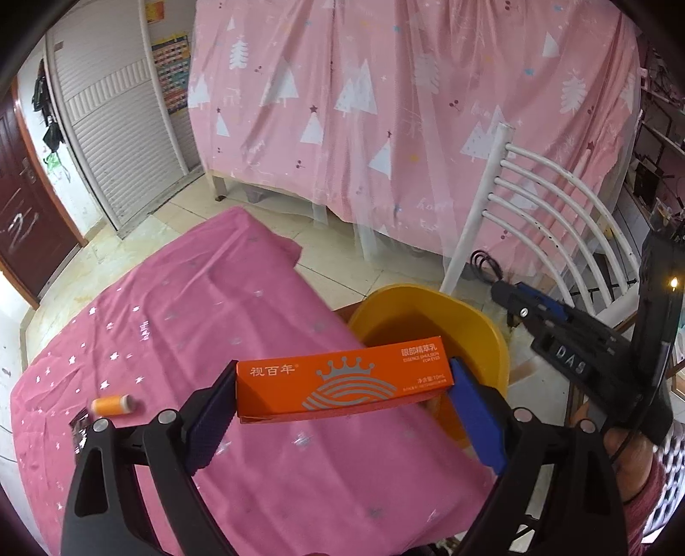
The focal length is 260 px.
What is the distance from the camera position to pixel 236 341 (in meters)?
0.205

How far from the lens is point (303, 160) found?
1041mm

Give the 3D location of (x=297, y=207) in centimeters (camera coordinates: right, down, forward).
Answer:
(-26.8, -47.6, 142.8)

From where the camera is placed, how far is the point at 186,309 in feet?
0.732

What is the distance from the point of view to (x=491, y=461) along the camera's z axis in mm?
60

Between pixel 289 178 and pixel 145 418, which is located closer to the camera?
pixel 145 418

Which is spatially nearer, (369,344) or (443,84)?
(369,344)

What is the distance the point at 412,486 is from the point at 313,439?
0.077 m

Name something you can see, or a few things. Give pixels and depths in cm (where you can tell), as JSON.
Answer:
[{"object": "small orange spool", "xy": [112, 404]}, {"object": "yellow bin", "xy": [480, 342], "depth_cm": 35.4}, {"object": "orange carton", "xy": [343, 385], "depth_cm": 9.9}]

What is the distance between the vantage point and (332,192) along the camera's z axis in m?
1.039

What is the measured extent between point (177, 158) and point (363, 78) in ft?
5.543

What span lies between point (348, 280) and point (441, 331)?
803 millimetres

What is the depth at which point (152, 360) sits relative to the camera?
0.626 feet

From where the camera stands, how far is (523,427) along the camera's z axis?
2.33 inches

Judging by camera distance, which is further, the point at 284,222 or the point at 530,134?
the point at 284,222

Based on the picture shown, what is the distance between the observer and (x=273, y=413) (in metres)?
0.091

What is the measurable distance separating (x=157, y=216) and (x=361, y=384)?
2152 millimetres

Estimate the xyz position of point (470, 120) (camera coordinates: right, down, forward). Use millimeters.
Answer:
(444, -601, 703)
